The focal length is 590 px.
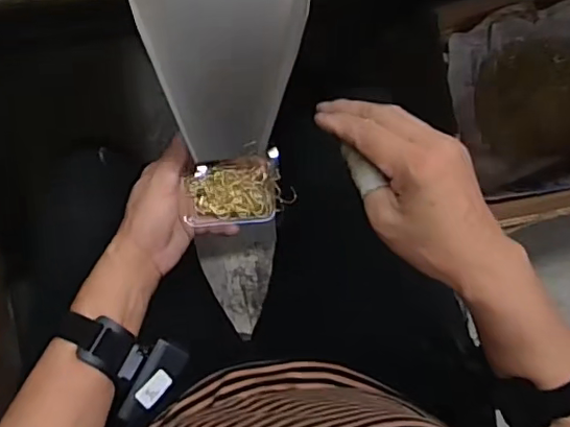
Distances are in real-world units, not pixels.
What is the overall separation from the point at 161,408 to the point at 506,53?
2.873 feet

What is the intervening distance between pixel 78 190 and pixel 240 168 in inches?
6.73

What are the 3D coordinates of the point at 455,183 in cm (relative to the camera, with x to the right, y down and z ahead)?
(9.7, -1.8, 34.6)

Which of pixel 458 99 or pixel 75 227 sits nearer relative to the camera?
pixel 75 227

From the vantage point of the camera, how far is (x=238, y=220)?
51.5 cm

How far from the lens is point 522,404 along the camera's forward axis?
40.4 cm

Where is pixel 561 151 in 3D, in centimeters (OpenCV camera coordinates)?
(46.5, -10.6, 103.9)

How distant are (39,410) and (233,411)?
13.6 centimetres

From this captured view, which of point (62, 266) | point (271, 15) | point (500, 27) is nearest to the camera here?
point (271, 15)

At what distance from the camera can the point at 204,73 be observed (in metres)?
0.417

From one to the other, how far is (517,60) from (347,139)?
80.3cm

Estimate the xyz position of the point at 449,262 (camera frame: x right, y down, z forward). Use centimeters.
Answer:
(9.4, 2.8, 35.2)

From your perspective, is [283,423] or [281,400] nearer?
[283,423]

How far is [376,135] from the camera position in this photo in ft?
1.154

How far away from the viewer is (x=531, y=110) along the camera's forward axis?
1.056m

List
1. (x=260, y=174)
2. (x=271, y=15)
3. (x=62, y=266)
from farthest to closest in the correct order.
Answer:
1. (x=62, y=266)
2. (x=260, y=174)
3. (x=271, y=15)

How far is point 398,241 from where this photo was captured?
360 millimetres

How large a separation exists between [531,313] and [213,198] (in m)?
0.267

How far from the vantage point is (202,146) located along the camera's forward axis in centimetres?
46.2

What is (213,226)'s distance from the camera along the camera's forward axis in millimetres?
512

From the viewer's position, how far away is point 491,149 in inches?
43.22

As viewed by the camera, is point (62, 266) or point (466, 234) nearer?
point (466, 234)

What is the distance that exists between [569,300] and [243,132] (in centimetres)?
116.2
